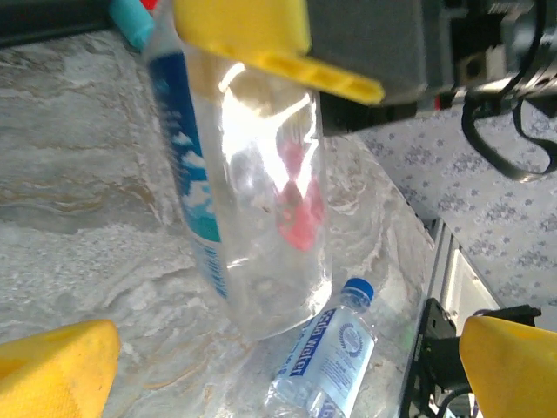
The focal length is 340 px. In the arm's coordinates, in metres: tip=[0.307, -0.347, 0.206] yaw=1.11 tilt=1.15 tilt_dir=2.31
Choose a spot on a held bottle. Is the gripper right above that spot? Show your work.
Held bottle: pixel (257, 209)
Where the gripper would land: (102, 388)
Gap right in the picture ≈ -0.005 m (measured in the arm's xy plane; from this camera angle, the point appears right of the landing spot)
Gap up in the picture ≈ 0.044 m
Picture right, in the arm's axes = (cos(yaw), sin(yaw)) = (cos(1.11), sin(1.11)) = (0.445, 0.896)
Picture up, in the arm's axes = (-sin(yaw), cos(yaw)) = (-0.896, 0.445)
Move = gap right × picture right + gap up × picture up = -0.005 × (0.445, 0.896) + 0.044 × (-0.896, 0.445) = (-0.042, 0.015) m
Goal = tip + move = (0.307, -0.347) + (-0.042, 0.015) = (0.265, -0.332) m
Length of the move = √((-0.042)² + 0.015²) = 0.045 m
Lined up (within 0.02 m)? 0.045 ≥ 0.02, so no
